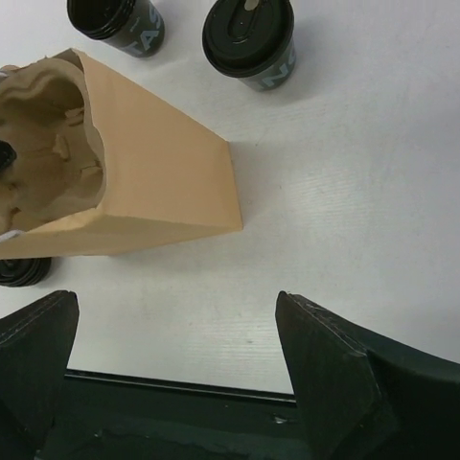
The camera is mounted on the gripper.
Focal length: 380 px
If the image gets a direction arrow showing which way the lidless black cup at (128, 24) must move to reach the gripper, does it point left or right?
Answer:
right
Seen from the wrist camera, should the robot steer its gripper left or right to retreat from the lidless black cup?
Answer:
right
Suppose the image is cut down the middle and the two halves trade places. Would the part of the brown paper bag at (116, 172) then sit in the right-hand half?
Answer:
yes
